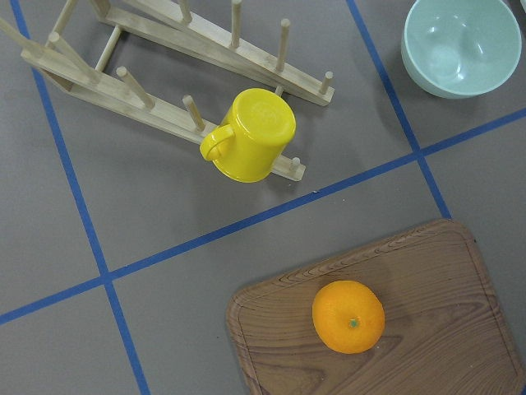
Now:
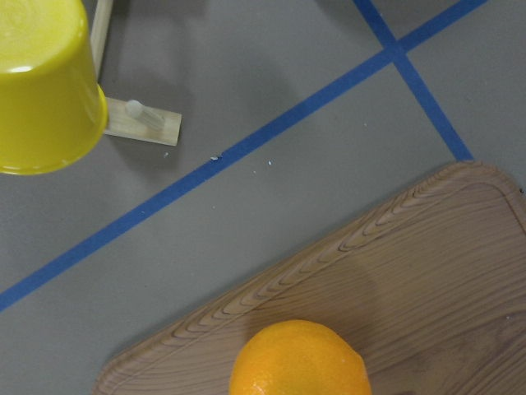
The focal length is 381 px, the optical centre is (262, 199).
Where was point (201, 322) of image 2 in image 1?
[296, 276]
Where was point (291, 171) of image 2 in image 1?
[354, 206]
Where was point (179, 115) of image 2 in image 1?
[304, 166]
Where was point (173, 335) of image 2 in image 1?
[279, 280]
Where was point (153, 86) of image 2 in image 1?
[289, 148]
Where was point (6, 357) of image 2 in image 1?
[182, 278]
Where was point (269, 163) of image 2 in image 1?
[344, 200]
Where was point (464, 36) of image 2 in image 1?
[456, 154]
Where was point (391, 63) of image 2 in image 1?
[416, 160]
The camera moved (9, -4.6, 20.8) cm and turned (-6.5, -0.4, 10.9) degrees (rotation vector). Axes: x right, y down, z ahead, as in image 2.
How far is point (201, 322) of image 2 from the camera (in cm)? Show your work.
In image 1: (296, 276)
Lens distortion: small
With the camera's turn undone = (296, 276) rotated by (6.5, 0.4, -10.9) degrees = (308, 224)
Shift in x = 308 − 201 = 107 px
Pixels from centre = 308 − 262 = 46 px
Depth = (focal length × move right − pixels from centre × move ahead) ÷ shift = (381 × 9 − 46 × 20.8) ÷ 107 = (3429 − 956.8) ÷ 107 = 2472.2 ÷ 107 = 23.1 cm
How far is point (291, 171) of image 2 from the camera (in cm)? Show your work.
In image 1: (354, 206)
Lens distortion: small
With the camera's turn undone = (354, 206) rotated by (6.5, 0.4, -10.9) degrees = (353, 145)
Shift in x = 353 − 291 = 62 px
Pixels from centre = 353 − 262 = 91 px
Depth = (focal length × move right − pixels from centre × move ahead) ÷ shift = (381 × 9 − 91 × 20.8) ÷ 62 = (3429 − 1892.8) ÷ 62 = 1536.2 ÷ 62 = 24.8 cm
